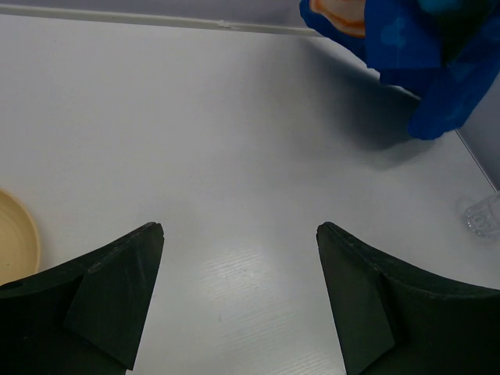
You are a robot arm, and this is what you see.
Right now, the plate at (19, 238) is 30.4 cm from the gripper tips.
